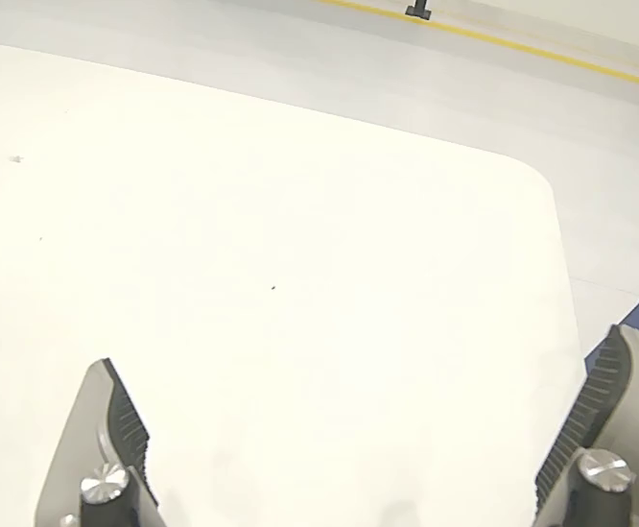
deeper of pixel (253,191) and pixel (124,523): pixel (253,191)
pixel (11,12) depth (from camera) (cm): 234.0
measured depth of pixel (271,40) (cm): 238.1
